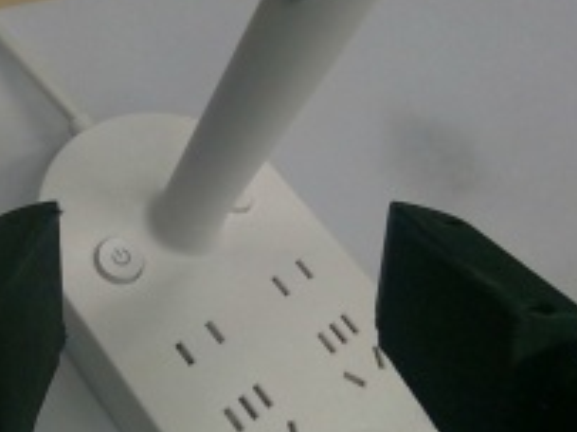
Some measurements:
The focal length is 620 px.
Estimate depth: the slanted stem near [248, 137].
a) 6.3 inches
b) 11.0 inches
a)

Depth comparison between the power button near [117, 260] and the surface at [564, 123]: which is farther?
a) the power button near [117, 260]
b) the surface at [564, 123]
b)

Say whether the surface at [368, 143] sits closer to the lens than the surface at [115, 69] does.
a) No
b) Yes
a)

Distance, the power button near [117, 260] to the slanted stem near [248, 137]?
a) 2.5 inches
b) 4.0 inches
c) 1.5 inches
a)

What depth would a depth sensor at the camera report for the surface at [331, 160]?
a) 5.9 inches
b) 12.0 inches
b)

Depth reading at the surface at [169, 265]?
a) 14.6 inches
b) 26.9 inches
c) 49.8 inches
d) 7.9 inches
d)

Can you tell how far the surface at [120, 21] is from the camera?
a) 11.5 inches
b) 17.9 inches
a)

